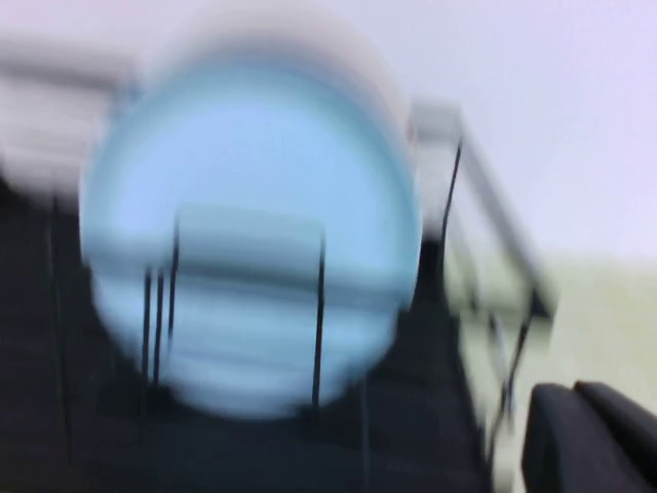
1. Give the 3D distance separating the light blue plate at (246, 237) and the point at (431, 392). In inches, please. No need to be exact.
6
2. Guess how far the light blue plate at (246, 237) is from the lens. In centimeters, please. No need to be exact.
34
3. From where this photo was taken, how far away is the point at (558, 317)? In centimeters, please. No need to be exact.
49
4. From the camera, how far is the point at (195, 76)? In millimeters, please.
303
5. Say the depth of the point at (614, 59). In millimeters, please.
482
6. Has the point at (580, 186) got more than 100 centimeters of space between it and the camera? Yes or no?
no
